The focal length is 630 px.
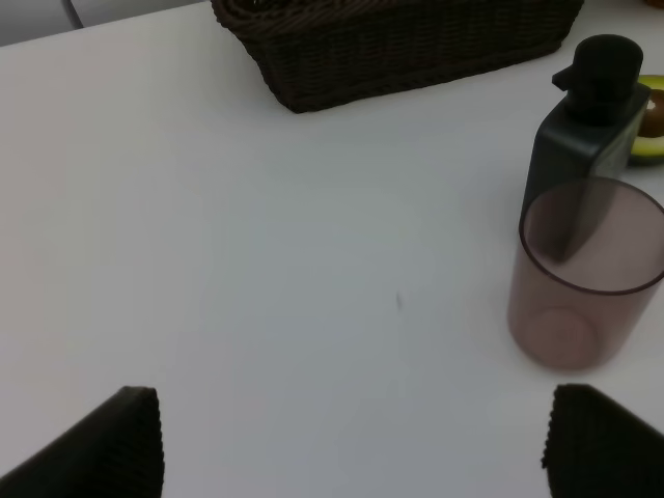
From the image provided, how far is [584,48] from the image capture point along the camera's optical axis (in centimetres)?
32.8

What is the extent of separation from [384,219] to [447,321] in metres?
0.089

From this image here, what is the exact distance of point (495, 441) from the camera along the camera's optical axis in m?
0.342

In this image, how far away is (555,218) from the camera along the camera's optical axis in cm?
33.8

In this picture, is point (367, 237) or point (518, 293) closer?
point (518, 293)

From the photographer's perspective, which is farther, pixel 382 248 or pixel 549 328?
pixel 382 248

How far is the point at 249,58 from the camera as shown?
1.808 ft

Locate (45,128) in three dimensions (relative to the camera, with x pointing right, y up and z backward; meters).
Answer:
(-0.231, 0.095, -0.515)

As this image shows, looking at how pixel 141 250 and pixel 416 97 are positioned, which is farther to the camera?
pixel 416 97

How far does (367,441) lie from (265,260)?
0.457ft

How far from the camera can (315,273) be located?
41.5 centimetres

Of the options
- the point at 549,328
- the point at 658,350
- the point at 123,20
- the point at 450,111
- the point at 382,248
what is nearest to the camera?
the point at 549,328

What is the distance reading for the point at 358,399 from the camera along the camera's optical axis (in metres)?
0.362

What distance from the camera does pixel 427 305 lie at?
395 mm

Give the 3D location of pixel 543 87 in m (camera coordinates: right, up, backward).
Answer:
(0.168, 0.125, -0.503)

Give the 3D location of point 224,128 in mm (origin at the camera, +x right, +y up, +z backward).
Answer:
(-84, 93, -501)

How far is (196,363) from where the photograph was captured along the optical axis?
382mm

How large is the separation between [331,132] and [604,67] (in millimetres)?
219

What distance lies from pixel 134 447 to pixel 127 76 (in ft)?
1.647

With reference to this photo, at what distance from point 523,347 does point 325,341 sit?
0.116 m

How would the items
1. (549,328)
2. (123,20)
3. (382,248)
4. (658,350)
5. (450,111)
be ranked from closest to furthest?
1. (549,328)
2. (658,350)
3. (382,248)
4. (450,111)
5. (123,20)

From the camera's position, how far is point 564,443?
107mm

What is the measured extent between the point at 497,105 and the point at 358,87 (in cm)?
10.9
